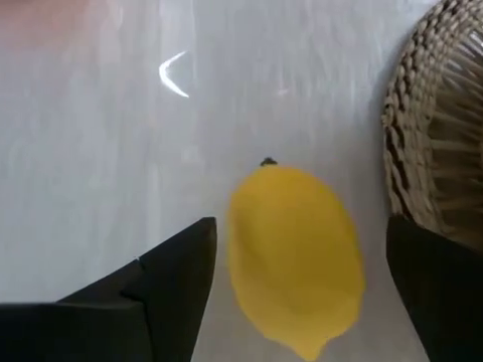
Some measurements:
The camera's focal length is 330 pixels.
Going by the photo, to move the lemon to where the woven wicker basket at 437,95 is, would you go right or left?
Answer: right
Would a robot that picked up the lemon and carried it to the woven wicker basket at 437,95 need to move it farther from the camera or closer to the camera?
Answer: farther
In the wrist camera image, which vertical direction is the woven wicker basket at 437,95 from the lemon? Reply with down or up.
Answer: up
